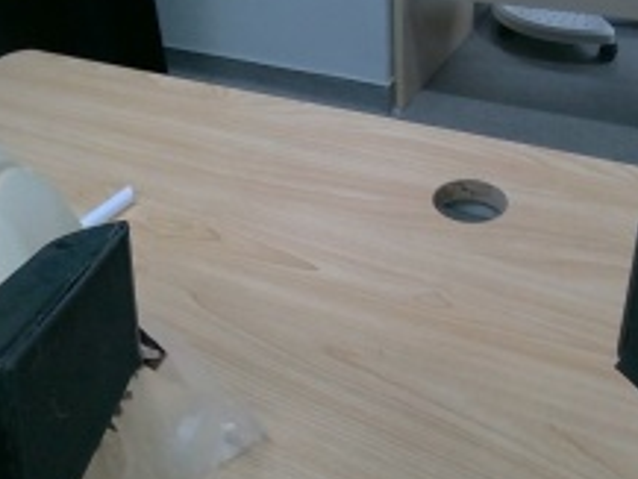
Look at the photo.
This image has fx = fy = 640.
Between the surface at (151, 66) and the surface at (404, 286), the one that lies farther from the camera is the surface at (151, 66).
The image puts the surface at (101, 110) at a depth of 0.57m.
The surface at (310, 19) is at a depth of 1.66m.
The depth of the surface at (239, 54) is 1.85m.
In camera coordinates, the surface at (10, 27) has a depth of 1.58m.
From the viewpoint of this photo, the surface at (333, 22) is 1.64m away.
